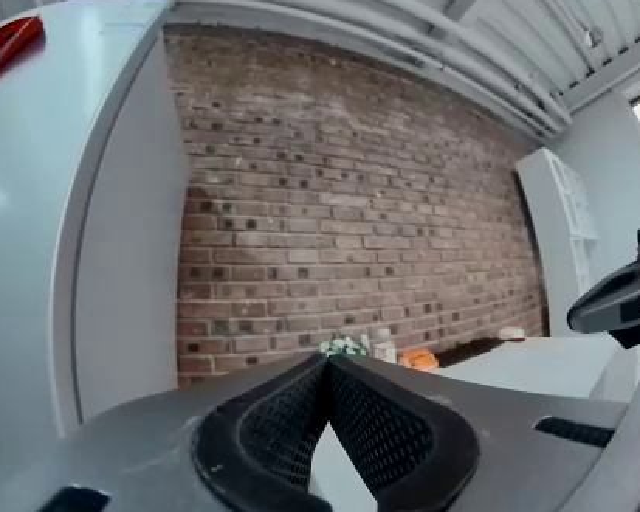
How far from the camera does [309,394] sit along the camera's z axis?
0.091 meters

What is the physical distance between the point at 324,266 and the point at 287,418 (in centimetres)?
78.2

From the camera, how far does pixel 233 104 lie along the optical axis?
862 millimetres

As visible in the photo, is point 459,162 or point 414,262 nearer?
point 414,262

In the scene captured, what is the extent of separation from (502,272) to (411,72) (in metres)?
1.463

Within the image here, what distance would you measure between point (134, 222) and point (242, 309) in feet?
1.579

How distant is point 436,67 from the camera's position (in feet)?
4.016

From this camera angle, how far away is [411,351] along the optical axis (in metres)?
0.867

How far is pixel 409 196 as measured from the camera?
3.447 feet

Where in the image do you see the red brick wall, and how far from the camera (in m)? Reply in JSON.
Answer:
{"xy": [349, 217], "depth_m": 0.927}

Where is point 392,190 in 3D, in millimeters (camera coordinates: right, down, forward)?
(334, -300, 1024)

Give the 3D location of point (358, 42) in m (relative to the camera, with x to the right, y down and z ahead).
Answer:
(0.251, -1.382, 1.180)

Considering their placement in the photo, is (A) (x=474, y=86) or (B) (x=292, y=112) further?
(A) (x=474, y=86)

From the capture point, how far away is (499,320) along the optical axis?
1.104 m

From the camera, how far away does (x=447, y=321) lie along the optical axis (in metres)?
0.985

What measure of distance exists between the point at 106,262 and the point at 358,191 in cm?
89.2

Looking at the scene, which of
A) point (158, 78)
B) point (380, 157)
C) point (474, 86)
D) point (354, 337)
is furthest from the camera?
point (474, 86)

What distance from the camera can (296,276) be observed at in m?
0.819
